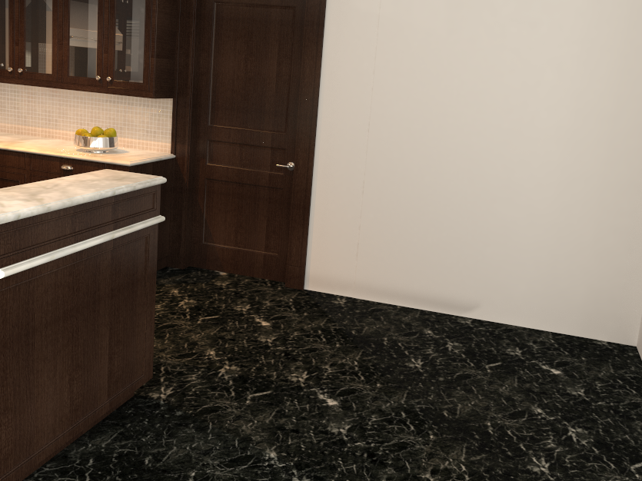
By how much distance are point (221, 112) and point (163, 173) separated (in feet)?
2.09

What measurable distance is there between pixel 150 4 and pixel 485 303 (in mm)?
3178

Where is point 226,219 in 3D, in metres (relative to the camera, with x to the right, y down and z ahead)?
(-0.74, -0.17, 5.38)

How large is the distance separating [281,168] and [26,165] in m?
1.85

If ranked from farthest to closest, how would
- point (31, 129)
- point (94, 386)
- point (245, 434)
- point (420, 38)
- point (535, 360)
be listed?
1. point (31, 129)
2. point (420, 38)
3. point (535, 360)
4. point (245, 434)
5. point (94, 386)

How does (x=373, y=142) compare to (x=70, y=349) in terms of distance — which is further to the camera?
(x=373, y=142)

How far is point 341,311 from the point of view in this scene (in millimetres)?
4784

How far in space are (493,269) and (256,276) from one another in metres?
1.83

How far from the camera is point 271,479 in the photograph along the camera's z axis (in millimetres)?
2822

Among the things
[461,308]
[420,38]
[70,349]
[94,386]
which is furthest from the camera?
[461,308]

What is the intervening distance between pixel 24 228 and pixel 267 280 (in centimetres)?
305

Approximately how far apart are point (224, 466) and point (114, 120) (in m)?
3.36

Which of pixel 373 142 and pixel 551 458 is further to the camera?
pixel 373 142

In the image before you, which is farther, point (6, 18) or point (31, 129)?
point (31, 129)

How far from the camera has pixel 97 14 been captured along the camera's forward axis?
4906 mm

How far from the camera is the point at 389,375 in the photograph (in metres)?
3.84

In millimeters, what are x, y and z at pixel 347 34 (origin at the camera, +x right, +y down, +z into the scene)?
(183, -1445, 4689)

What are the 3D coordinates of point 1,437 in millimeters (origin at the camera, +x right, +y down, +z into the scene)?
(-1108, 681, 2444)

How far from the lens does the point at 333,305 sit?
193 inches

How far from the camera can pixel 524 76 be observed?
439 cm

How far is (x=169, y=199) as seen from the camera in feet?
17.5

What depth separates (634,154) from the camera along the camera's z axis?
4295 millimetres

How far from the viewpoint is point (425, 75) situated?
15.0 ft
